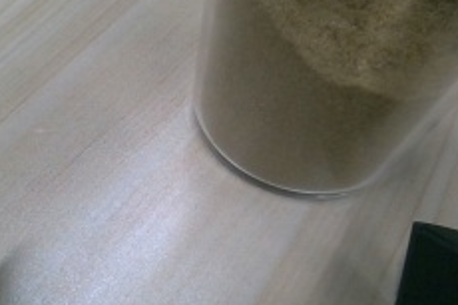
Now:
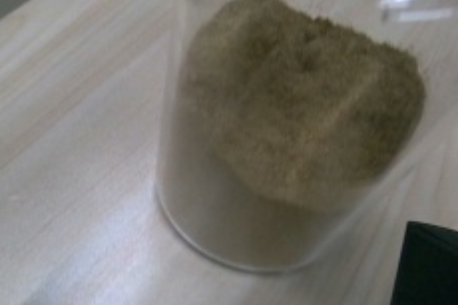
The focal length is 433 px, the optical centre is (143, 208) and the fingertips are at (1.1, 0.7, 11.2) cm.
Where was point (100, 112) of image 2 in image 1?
[127, 39]
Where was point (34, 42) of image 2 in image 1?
out of view
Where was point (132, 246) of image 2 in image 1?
[172, 174]
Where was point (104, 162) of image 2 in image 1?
[135, 90]
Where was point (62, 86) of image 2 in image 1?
[84, 15]
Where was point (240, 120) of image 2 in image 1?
[300, 6]
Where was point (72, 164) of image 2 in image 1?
[100, 94]
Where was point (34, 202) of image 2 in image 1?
[62, 134]
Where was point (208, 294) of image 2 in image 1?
[258, 221]
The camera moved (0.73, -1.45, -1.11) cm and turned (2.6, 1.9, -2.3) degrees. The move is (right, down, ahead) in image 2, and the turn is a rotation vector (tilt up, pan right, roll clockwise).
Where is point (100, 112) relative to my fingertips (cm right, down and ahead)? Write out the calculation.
In image 1: (127, 39)
Lens distortion: small
Corrected for the turn = (127, 39) rotated by (-2.6, -1.9, 2.3) degrees = (119, 60)
Disparity in y = 60 − 112 = -52 px
Pixels from centre = 60 − 208 = -148 px
Depth = (focal length × move down − pixels from centre × move ahead) ÷ disparity = (433 × (-1.45) − (-148) × (-1.11)) ÷ (-52) = (-627.85 − 164.28) ÷ (-52) = -792.13 ÷ (-52) = 15.2 cm
Right of the camera = (x − centre x) × depth ÷ focal length = (100 − 143) × 15.2 ÷ 433 = -1.5 cm
Down from the camera = (y − centre y) × depth ÷ focal length = (112 − 208) × 15.2 ÷ 433 = -3.4 cm
Offset = (right, down, depth) − fingertips = (-1.5, -3.4, 15.2) − (1.1, 0.7, 11.2) = (-2.6, -4.1, 4.0) cm
Is that point where the fingertips would close? no
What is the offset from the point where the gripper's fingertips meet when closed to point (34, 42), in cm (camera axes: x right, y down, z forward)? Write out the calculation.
In image 1: out of view, so can't triangulate
Estimated depth ≈ 17.0 cm
Right of the camera = (x − centre x) × depth ÷ focal length = (34 − 143) × 17.0 ÷ 433 = -4.3 cm
Down from the camera = (y − centre y) × depth ÷ focal length = (42 − 208) × 17.0 ÷ 433 = -6.5 cm
Offset = (right, down, depth) − fingertips = (-4.3, -6.5, 17.0) − (1.1, 0.7, 11.2) = (-5.4, -7.2, 5.8) cm
Is that point where the fingertips would close? no
